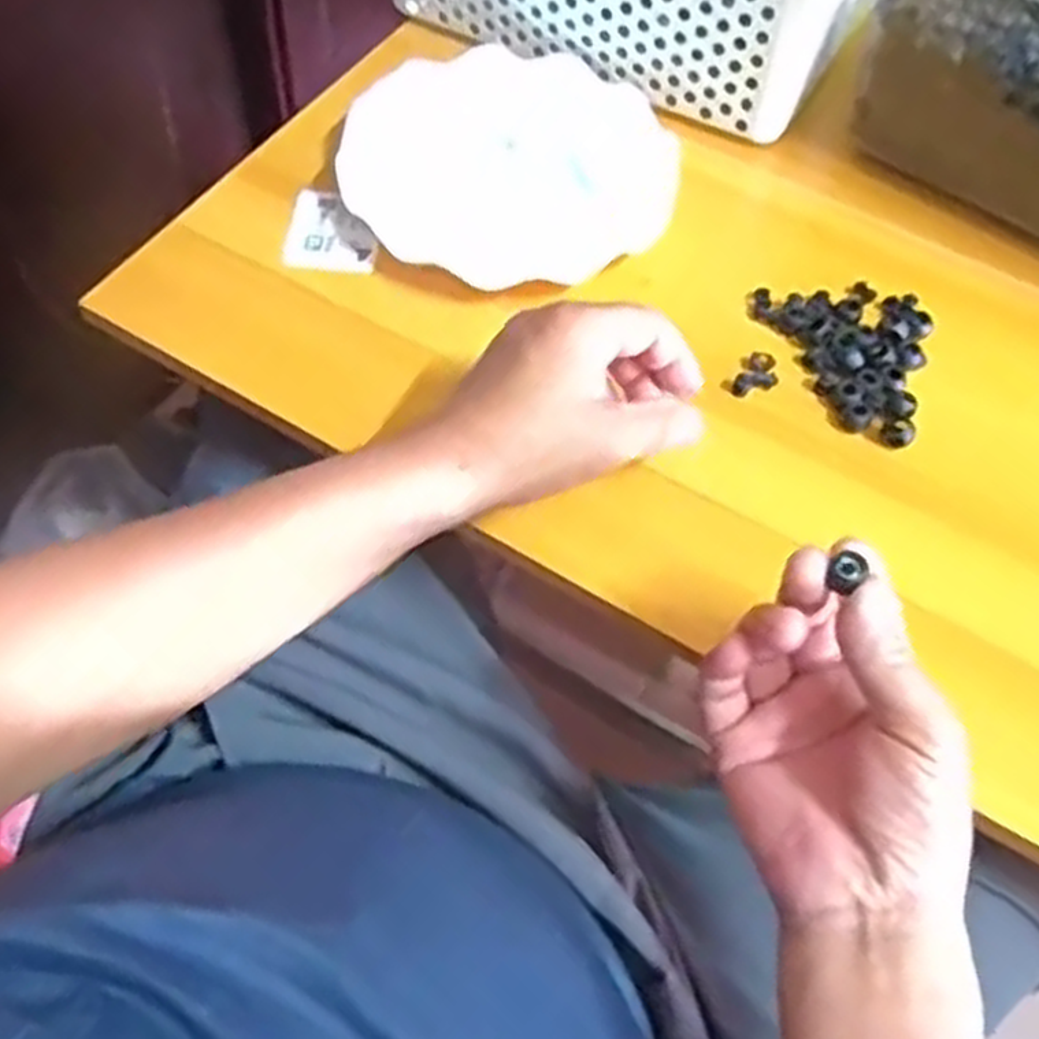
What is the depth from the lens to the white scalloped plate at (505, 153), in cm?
60.4
